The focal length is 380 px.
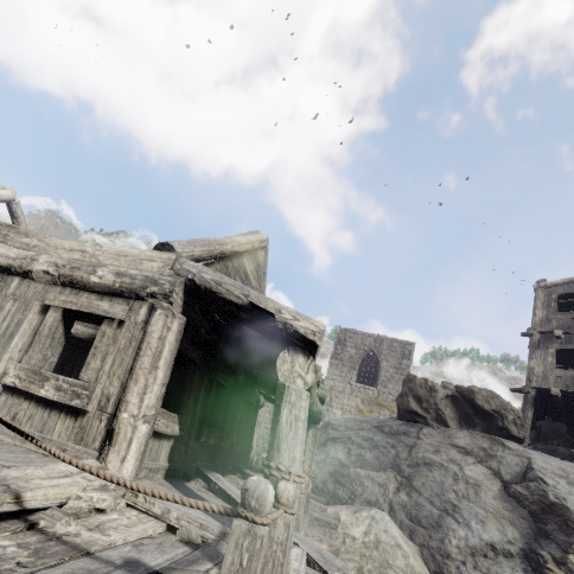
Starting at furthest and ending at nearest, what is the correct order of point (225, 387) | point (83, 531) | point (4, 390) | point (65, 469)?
point (225, 387) → point (4, 390) → point (65, 469) → point (83, 531)

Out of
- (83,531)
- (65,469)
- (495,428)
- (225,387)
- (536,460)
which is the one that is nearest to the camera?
(83,531)

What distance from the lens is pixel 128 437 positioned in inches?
172

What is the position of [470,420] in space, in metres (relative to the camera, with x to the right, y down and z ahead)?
(6.80, 5.04, 14.82)

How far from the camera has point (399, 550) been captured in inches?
407

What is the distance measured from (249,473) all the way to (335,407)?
2017 cm

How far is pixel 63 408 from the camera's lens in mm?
4711

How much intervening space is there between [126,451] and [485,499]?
37.8 feet

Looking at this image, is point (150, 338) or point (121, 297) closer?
point (150, 338)

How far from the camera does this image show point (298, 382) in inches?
191

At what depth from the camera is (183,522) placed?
3.97 meters

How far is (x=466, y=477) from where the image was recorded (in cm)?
1238

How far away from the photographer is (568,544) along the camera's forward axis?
391 inches

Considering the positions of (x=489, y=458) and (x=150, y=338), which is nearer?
(x=150, y=338)

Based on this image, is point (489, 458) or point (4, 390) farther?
point (489, 458)

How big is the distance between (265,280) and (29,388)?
7.29m

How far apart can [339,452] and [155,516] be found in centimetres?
1322

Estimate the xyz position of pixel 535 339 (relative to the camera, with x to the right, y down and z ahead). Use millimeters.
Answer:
(11539, 2514, 18818)

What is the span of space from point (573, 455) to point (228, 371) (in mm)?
16776

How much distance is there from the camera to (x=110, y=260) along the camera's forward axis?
572 cm

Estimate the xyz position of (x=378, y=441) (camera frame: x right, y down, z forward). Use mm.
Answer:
(3618, 6243, 15529)

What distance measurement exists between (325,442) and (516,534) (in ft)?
25.5

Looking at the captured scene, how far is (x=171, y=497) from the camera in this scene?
2.22 metres
